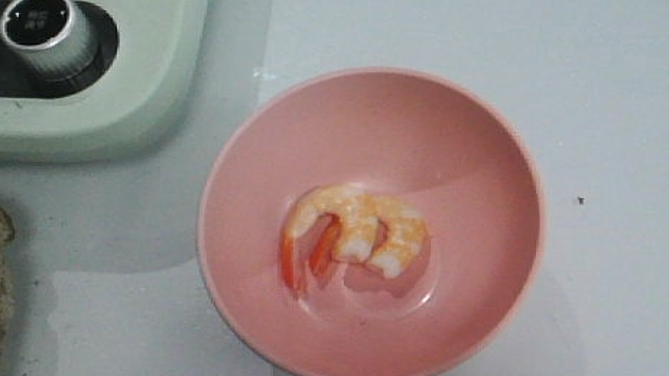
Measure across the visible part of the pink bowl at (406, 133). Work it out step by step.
Physical size ≈ 13.3 cm
Edges: (198, 227), (544, 227)
Apparent size = 544 - 198 = 346 px
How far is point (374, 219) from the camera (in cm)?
31.7
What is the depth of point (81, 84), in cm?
30.4
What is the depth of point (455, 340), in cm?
27.6
